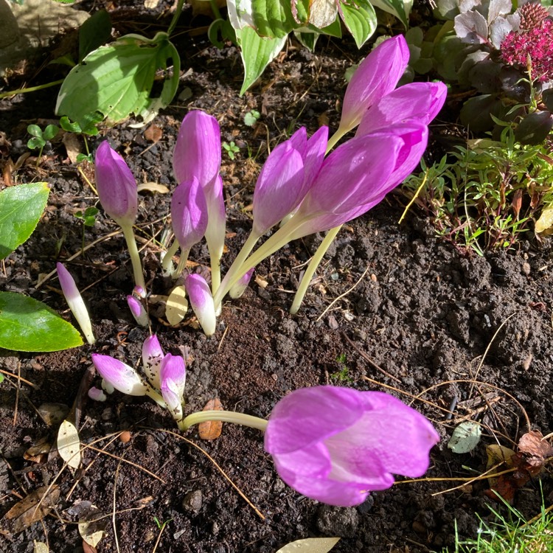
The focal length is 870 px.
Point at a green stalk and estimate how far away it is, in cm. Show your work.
Pixel: (223, 418)
Edges: (180, 421), (267, 421)
Size in pixels = 267 - 180 = 87 px
Actual size ≈ 3.6 cm
Depth = focal length * actual size / size in pixels = 870 * 3.6 / 87 = 36.0 cm
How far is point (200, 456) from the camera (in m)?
0.394
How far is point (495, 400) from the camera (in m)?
0.429
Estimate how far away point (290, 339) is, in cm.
43.5
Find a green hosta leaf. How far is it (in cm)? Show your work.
Pixel: (119, 80)
Edges: (56, 109), (177, 54)
Size in pixels = sqrt((177 - 56)^2 + (109 - 54)^2) = 133 px
Actual size ≈ 7.9 cm
Depth = focal length * actual size / size in pixels = 870 * 7.9 / 133 = 51.7 cm
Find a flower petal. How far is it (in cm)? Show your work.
Pixel: (310, 417)
Edges: (265, 438), (357, 396)
Size in pixels = sqrt((357 - 265)^2 + (438 - 396)^2) = 101 px
Actual size ≈ 3.4 cm
Depth = focal length * actual size / size in pixels = 870 * 3.4 / 101 = 29.3 cm
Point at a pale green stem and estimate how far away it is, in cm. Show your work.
Pixel: (322, 246)
Edges: (294, 314), (343, 130)
Size in pixels = sqrt((343 - 294)^2 + (314 - 130)^2) = 190 px
Actual size ≈ 9.0 cm
Depth = focal length * actual size / size in pixels = 870 * 9.0 / 190 = 41.2 cm
